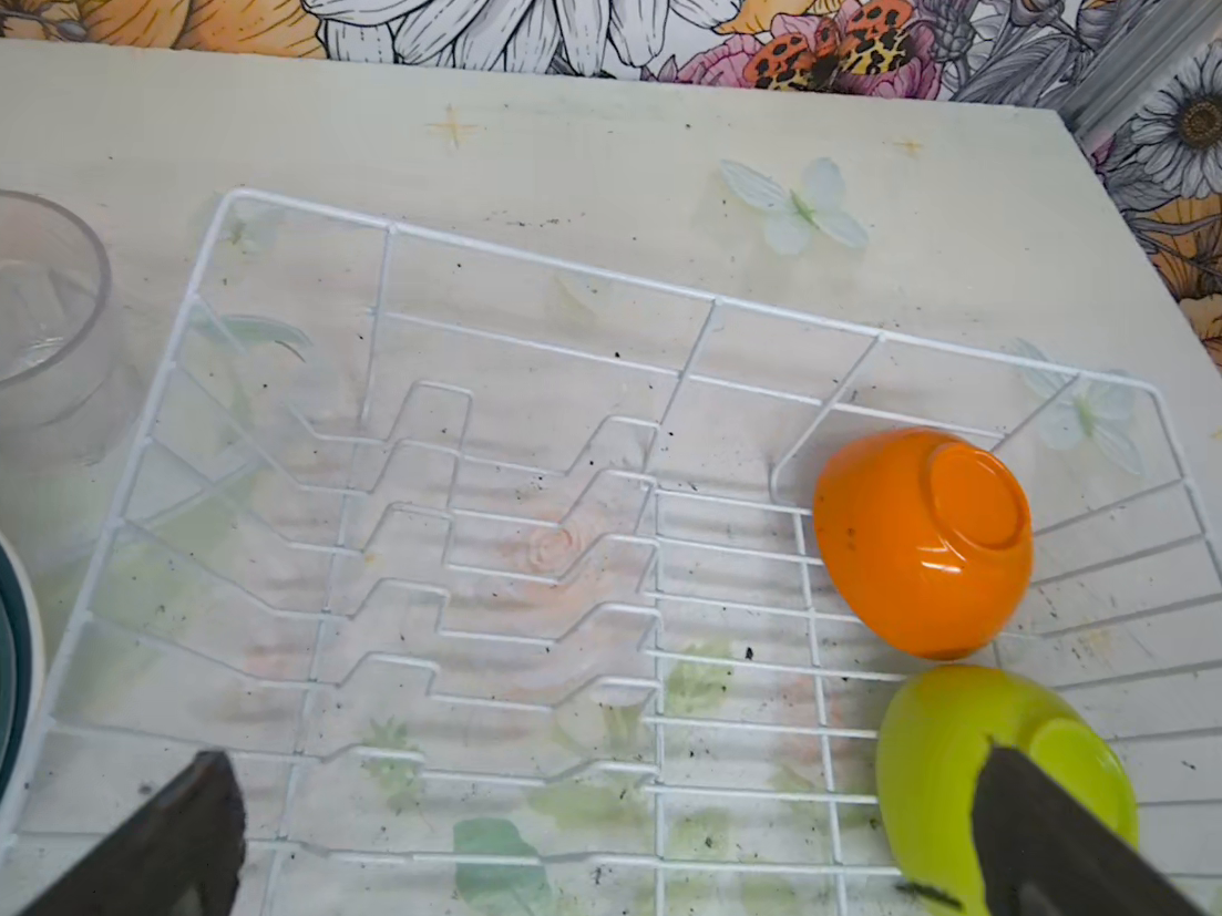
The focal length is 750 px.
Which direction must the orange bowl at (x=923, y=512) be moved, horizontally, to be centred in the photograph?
left
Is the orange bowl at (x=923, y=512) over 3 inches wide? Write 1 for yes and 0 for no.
1
